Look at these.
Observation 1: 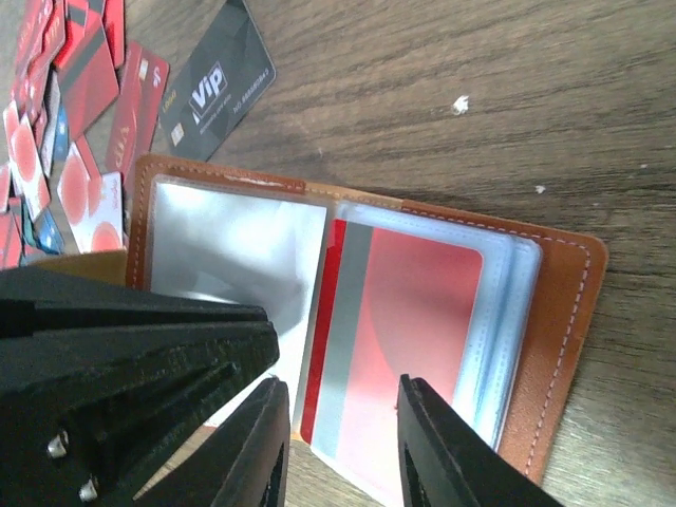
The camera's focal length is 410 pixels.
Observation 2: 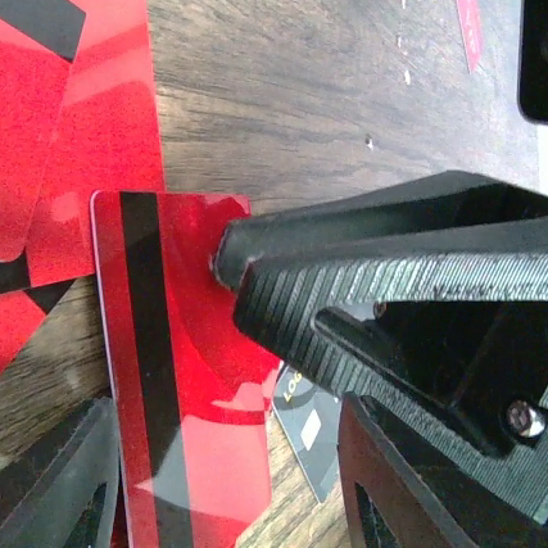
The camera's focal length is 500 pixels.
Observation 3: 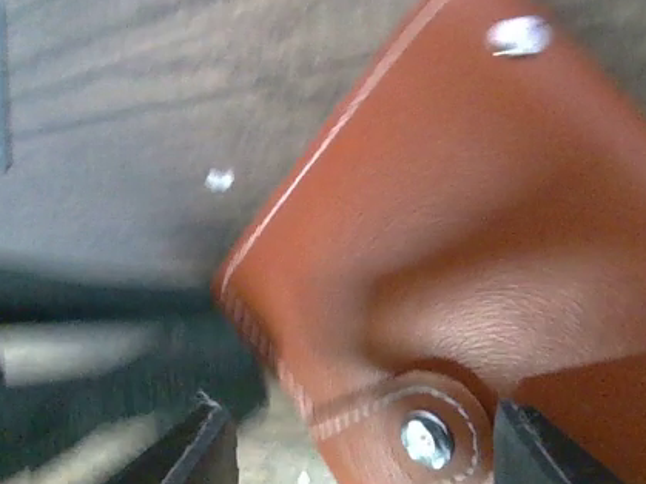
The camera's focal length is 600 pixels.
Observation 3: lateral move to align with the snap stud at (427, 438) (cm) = 1.2 to the right
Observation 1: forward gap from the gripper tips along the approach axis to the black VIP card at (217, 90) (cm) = 14.3
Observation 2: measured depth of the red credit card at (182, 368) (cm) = 11.5
